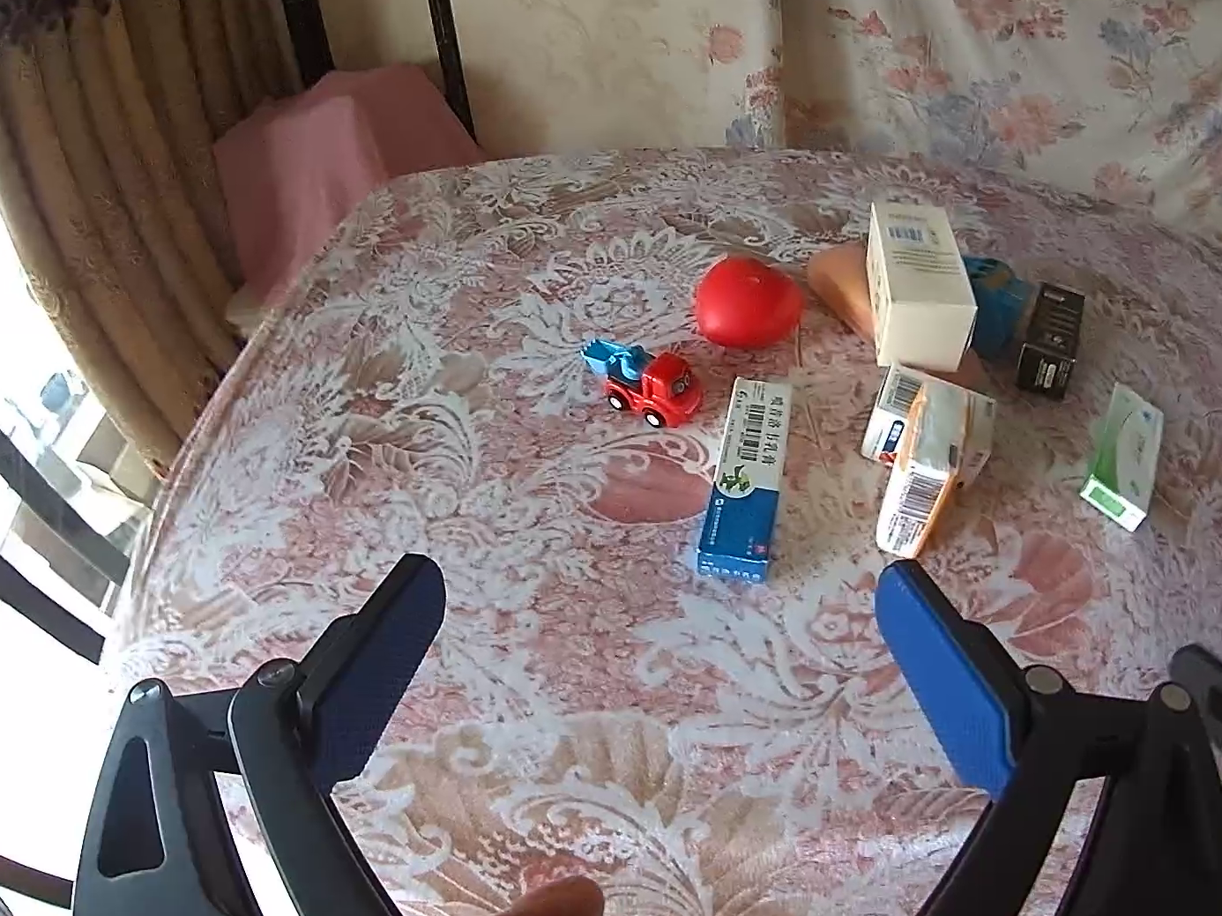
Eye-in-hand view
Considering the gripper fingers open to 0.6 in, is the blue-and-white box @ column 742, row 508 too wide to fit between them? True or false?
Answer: true
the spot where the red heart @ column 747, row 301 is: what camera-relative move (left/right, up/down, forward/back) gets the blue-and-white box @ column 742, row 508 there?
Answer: right by 0.6 in, then up by 4.3 in, then forward by 2.8 in
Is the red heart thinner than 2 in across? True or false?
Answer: false
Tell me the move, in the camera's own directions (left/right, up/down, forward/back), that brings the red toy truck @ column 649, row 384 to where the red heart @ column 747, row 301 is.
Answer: right by 2.3 in, then up by 2.0 in, then forward by 0.9 in
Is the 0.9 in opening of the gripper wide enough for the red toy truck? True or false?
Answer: false
